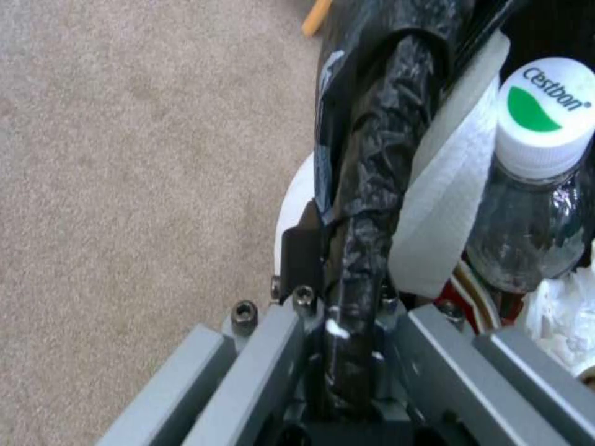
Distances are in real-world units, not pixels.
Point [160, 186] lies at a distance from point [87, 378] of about 227 mm.
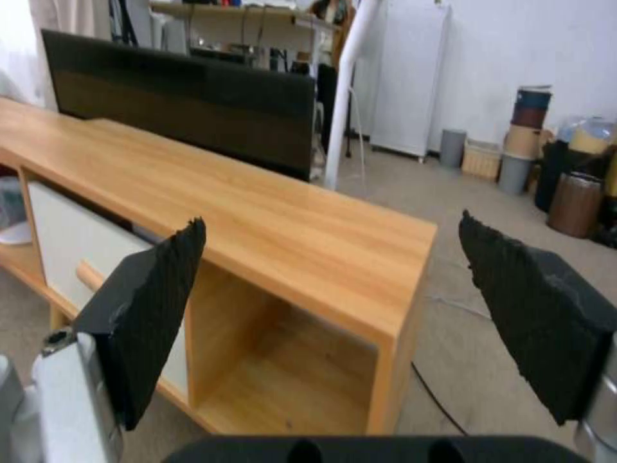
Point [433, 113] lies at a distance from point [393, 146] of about 532 mm.
